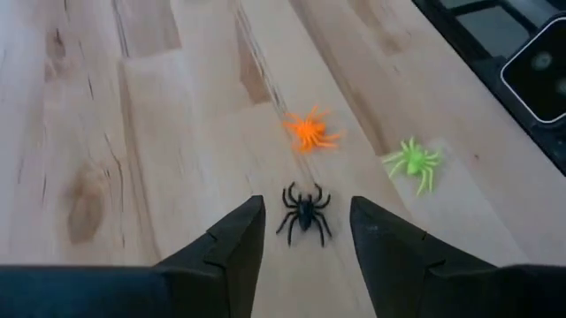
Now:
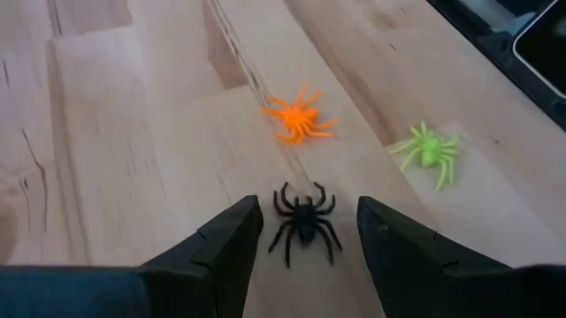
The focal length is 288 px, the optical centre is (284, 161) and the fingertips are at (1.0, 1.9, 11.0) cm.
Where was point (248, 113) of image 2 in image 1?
[270, 125]
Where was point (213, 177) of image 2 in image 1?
[241, 176]
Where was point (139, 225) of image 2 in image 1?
[187, 211]
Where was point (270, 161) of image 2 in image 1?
[284, 164]
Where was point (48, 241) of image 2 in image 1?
[124, 219]
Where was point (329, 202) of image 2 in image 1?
[325, 199]
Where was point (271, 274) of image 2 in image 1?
[278, 251]
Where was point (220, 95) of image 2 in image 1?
[248, 110]
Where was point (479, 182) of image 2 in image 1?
[454, 189]
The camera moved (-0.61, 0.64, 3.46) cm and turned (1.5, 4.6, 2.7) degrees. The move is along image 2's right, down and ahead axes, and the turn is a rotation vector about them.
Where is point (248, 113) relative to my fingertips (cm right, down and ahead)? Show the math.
In image 1: (270, 125)
Lens distortion: small
Without the rotation = (270, 125) rotated by (-1.5, -4.6, -2.7) degrees = (245, 134)
Parallax in y = 134 - 113 = 21 px
Pixels from centre = 134 - 161 = -27 px
Depth = (focal length × move down - pixels from centre × move ahead) / parallax = (288 × 0.64 - (-27) × 3.46) / 21 = (184.32 - (-93.42)) / 21 = 277.74 / 21 = 13.2 cm
Right of the camera = (x - centre x) × depth / focal length = (248 - 284) × 13.2 / 288 = -1.6 cm
Down from the camera = (y - centre y) × depth / focal length = (113 - 161) × 13.2 / 288 = -2.2 cm
Offset = (right, down, depth) - fingertips = (-1.6, -2.2, 13.2) - (1.0, 1.9, 11.0) = (-2.6, -4.1, 2.2) cm
Would the fingertips close on that exact spot? no
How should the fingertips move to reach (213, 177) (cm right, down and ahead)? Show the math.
In image 1: (241, 176)
Lens distortion: small
Without the rotation = (241, 176) rotated by (-1.5, -4.6, -2.7) degrees = (218, 186)
Parallax in y = 186 - 177 = 9 px, too small to triangulate
Depth by eye ≈ 11.6 cm
Right of the camera = (x - centre x) × depth / focal length = (213 - 284) × 11.6 / 288 = -2.9 cm
Down from the camera = (y - centre y) × depth / focal length = (177 - 161) × 11.6 / 288 = 0.6 cm
Offset = (right, down, depth) - fingertips = (-2.9, 0.6, 11.6) - (1.0, 1.9, 11.0) = (-3.9, -1.3, 0.6) cm
Would the fingertips close on that exact spot? maybe
